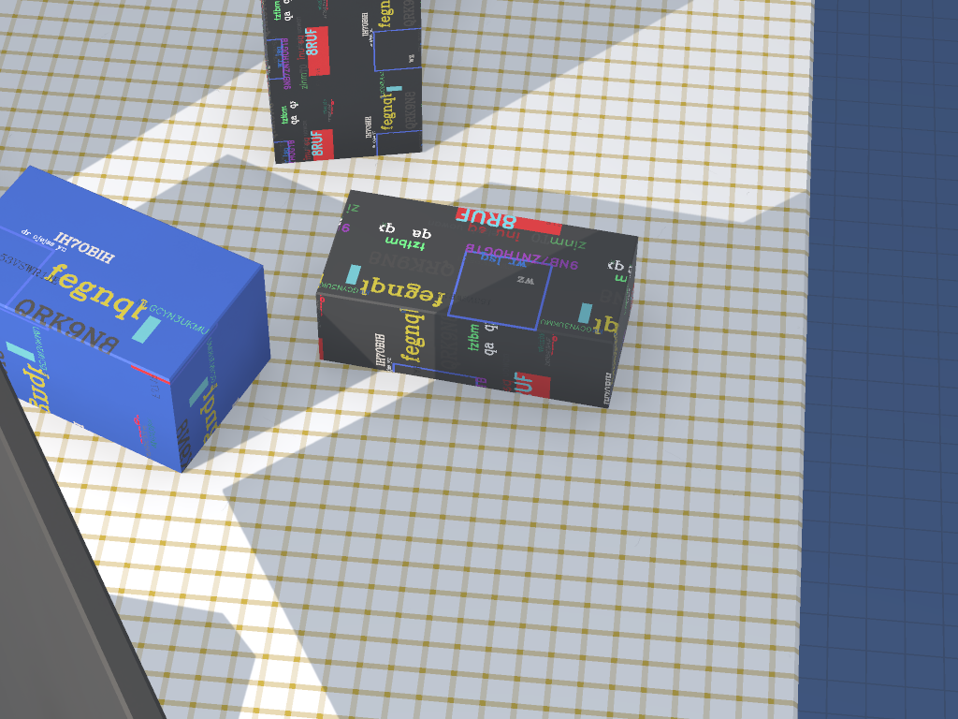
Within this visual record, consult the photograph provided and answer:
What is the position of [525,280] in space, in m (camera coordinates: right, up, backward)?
(0.021, 0.035, -1.166)

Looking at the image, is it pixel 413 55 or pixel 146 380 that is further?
pixel 413 55

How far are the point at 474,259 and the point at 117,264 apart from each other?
0.159 meters

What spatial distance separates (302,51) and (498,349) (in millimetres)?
174

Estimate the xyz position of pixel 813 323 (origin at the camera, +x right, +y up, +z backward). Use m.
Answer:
(0.267, 0.029, -2.094)

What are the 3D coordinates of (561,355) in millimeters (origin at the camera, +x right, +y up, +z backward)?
(37, 2, -1157)

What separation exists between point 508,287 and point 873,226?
3.440 ft

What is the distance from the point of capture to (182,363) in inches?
43.71

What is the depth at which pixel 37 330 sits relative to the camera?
1.129 m

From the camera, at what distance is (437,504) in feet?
3.760

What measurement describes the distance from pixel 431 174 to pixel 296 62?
9.3cm

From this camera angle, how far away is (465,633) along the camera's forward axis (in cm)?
110.4

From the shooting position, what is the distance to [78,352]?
112.5 cm

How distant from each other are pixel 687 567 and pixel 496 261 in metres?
0.163

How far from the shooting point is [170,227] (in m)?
1.159

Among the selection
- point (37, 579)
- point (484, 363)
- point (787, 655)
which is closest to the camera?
point (37, 579)

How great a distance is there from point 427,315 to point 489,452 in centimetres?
6.7

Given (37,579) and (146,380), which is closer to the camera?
(37,579)

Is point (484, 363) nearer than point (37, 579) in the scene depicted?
No

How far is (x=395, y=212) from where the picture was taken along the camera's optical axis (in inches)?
46.89

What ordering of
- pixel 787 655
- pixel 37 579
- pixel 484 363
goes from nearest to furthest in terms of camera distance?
pixel 37 579 → pixel 787 655 → pixel 484 363

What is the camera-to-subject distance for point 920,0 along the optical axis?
2333 mm

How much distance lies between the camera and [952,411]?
2.039m
